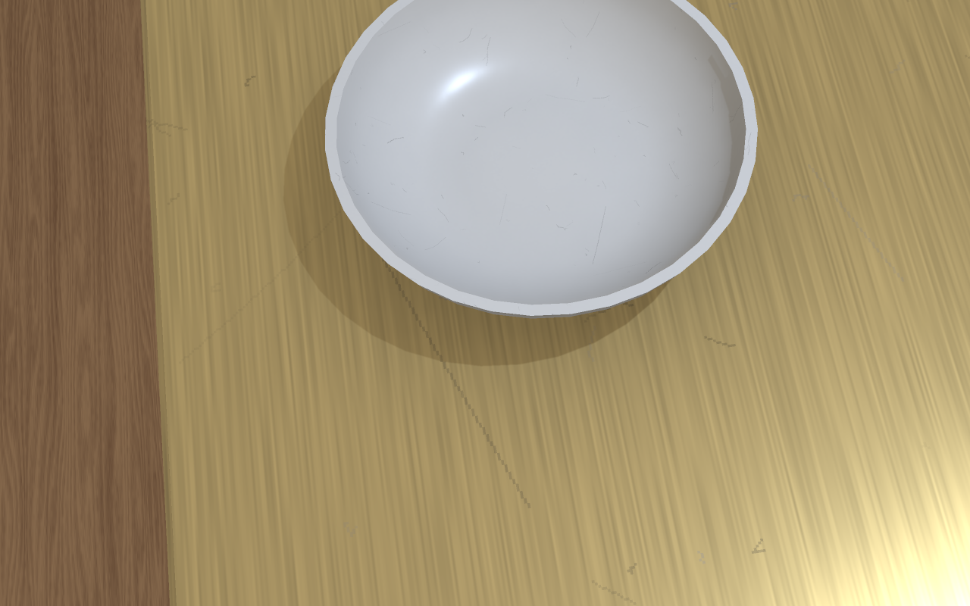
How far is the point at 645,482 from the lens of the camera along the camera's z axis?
377mm

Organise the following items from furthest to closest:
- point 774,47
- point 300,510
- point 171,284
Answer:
1. point 774,47
2. point 171,284
3. point 300,510

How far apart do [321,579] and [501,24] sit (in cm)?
16.2

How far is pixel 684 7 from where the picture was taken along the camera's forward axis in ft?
1.346

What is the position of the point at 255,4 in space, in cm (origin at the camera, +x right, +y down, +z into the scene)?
(-6.8, -8.8, 44.9)

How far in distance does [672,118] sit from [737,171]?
0.035 metres

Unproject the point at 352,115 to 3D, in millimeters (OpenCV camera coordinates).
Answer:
(-35, -50, 406)

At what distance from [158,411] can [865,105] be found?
0.760 metres

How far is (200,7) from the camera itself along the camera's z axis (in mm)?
449

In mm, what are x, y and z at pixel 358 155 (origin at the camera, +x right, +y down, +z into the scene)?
(-33, -39, 404)

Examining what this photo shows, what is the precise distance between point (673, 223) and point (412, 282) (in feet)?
0.231

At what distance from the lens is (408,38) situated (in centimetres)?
41.9

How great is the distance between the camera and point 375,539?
37.3cm

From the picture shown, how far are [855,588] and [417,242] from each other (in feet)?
0.457

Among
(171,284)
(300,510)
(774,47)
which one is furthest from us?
(774,47)

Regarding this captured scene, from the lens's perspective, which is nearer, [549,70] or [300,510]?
[300,510]

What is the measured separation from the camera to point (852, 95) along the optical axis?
16.83 inches

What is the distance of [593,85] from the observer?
1.398 ft

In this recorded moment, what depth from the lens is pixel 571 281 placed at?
39.6 centimetres

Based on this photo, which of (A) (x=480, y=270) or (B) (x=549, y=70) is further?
(B) (x=549, y=70)

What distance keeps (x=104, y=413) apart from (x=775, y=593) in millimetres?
807

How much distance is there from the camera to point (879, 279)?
401 mm
